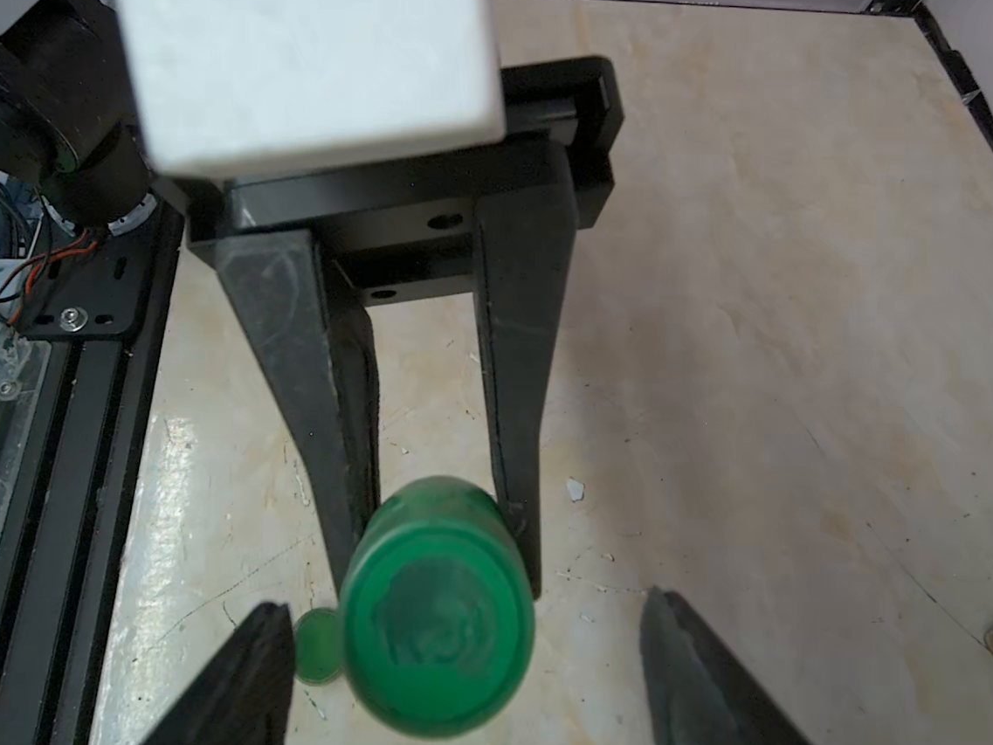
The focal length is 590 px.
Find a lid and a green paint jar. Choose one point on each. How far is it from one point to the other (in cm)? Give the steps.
Lid: at (313, 648), depth ~ 30.7 cm
Green paint jar: at (435, 604), depth ~ 9.5 cm
Offset in the image plane ~ 14.5 cm
Depth offset = 30.7 - 9.5 = 21.2 cm
Total distance = sqrt(offset in the image plane**2 + depth offset**2) = sqrt(14.5**2 + 21.2**2) = 25.7 cm
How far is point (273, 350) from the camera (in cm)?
11.2
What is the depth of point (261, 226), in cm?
11.1
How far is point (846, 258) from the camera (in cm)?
47.2
